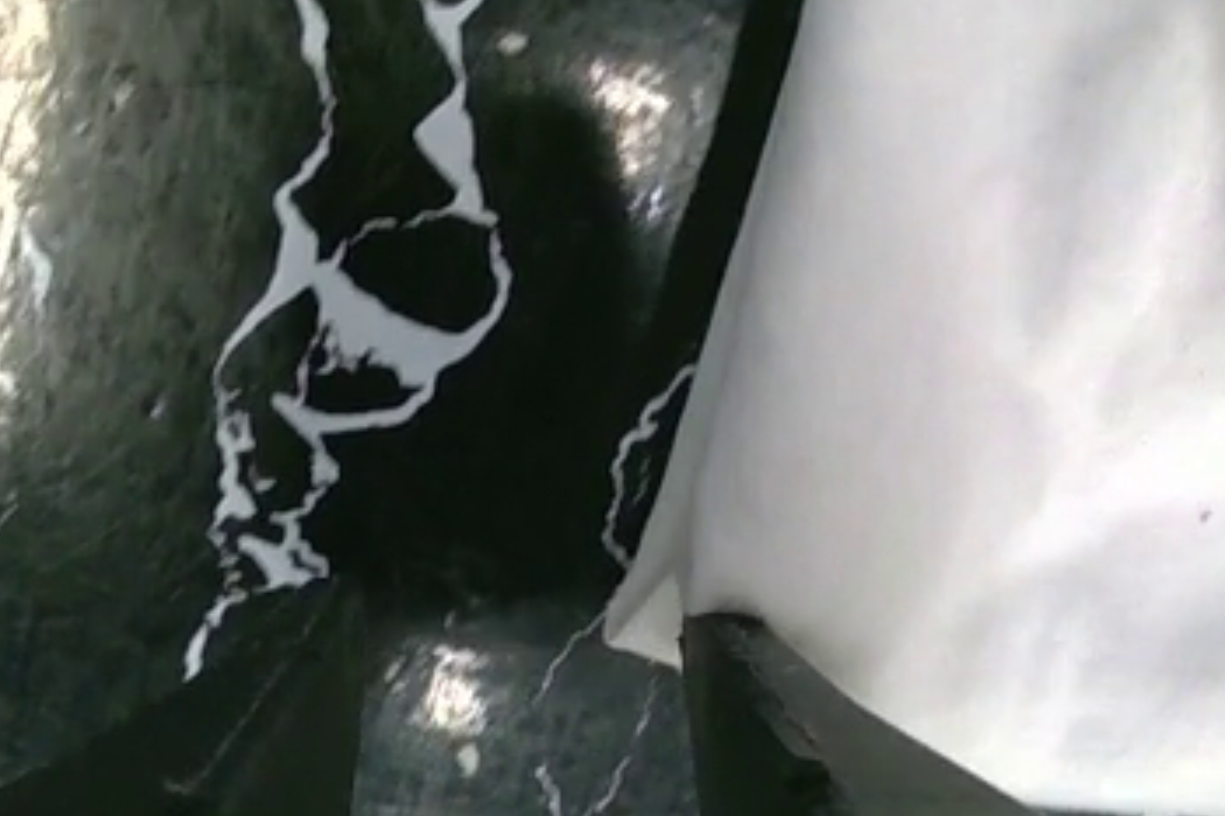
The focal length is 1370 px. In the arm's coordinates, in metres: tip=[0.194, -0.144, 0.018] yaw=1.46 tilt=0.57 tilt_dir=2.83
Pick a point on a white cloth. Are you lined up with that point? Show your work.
White cloth: pixel (1170, 425)
Where the gripper would land: (511, 593)
Gap right in the picture ≈ 0.066 m
Gap up in the picture ≈ 0.025 m
Picture right, in the arm's axes = (cos(yaw), sin(yaw)) = (cos(1.46), sin(1.46)) = (0.111, 0.994)
Picture up, in the arm's axes = (-sin(yaw), cos(yaw)) = (-0.994, 0.111)
Move = gap right × picture right + gap up × picture up = 0.066 × (0.111, 0.994) + 0.025 × (-0.994, 0.111) = (-0.018, 0.068) m
Goal = tip + move = (0.194, -0.144) + (-0.018, 0.068) = (0.176, -0.076) m
Length of the move = √((-0.018)² + 0.068²) = 0.070 m
Lined up (within 0.02 m)? 0.070 ≥ 0.02, so no
